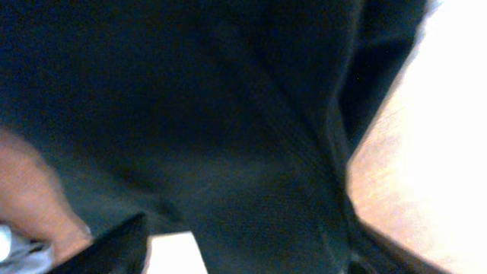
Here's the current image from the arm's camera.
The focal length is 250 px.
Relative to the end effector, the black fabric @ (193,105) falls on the left.
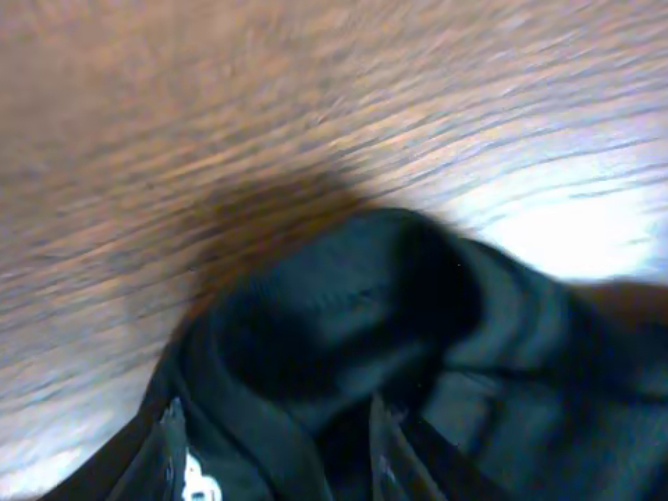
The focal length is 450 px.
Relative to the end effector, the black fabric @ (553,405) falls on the right.
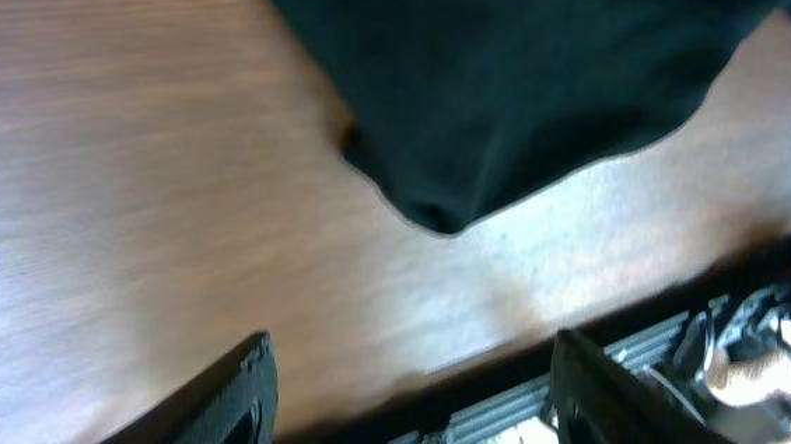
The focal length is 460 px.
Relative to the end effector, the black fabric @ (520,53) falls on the right.
